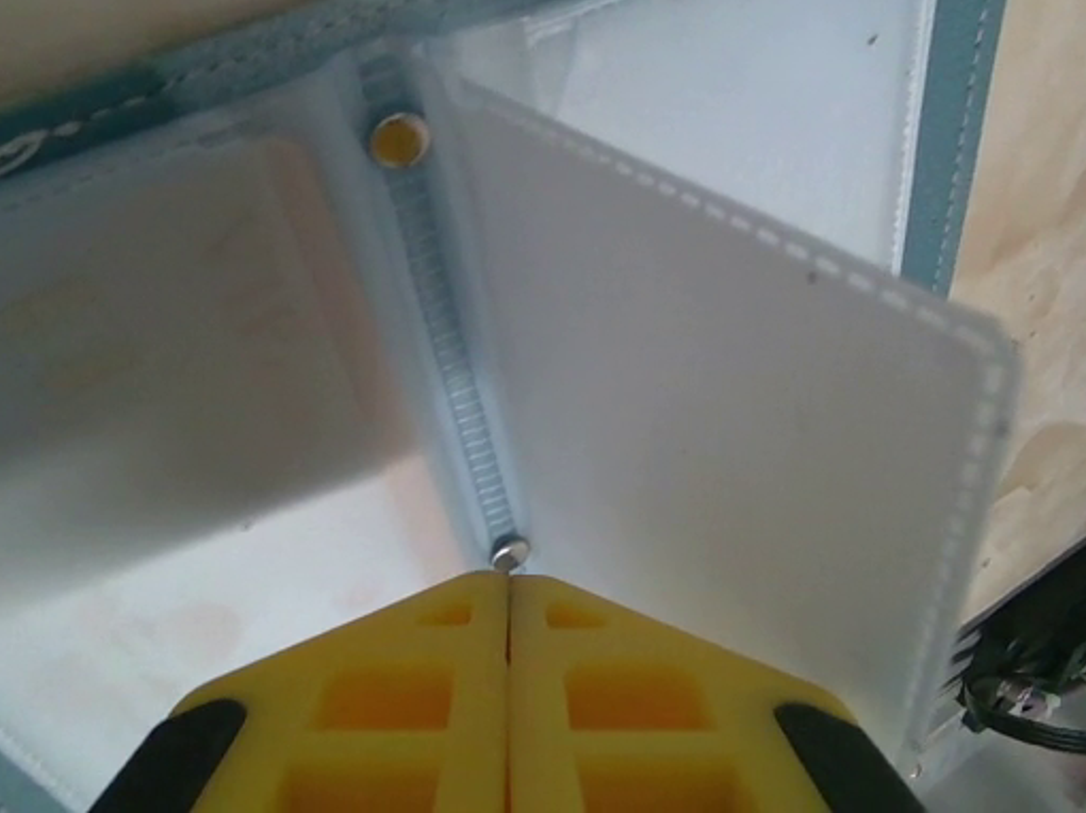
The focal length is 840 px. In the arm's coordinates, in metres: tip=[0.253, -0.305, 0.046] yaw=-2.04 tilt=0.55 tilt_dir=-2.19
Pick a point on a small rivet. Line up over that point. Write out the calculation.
Small rivet: at (509, 550)
Where the gripper would land: (416, 485)
Error right in the picture ≈ 0.014 m
Error up in the picture ≈ -0.019 m
Picture right, in the arm's axes = (cos(yaw), sin(yaw)) = (cos(-2.04), sin(-2.04)) = (-0.452, -0.892)
Picture up, in the arm's axes = (-sin(yaw), cos(yaw)) = (0.892, -0.452)
Move = error right × picture right + error up × picture up = 0.014 × (-0.452, -0.892) + (-0.019) × (0.892, -0.452) = (-0.023, -0.004) m
New position = tip + move = (0.253, -0.305) + (-0.023, -0.004) = (0.230, -0.309) m
Distance to move = √((-0.023)² + (-0.004)²) = 0.023 m
Lined up to begin with (within 0.02 m)? 0.023 ≥ 0.02, so no
